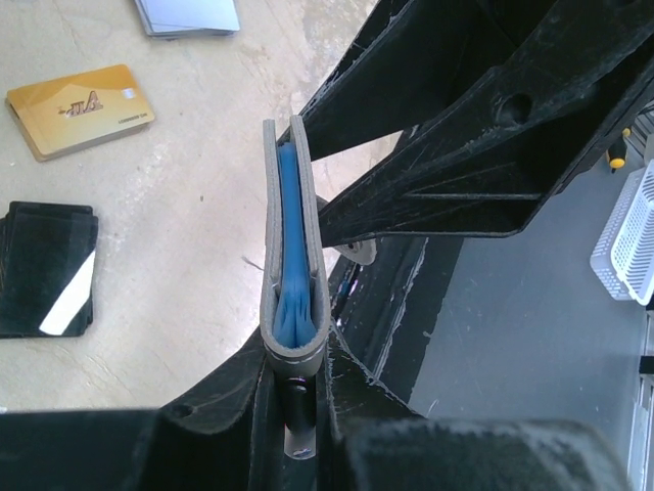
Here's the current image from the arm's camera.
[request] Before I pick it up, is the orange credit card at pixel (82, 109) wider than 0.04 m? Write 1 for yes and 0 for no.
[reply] 1
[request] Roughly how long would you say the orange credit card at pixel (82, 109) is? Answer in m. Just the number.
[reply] 0.095
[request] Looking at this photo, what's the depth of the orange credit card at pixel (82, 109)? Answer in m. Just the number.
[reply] 0.350
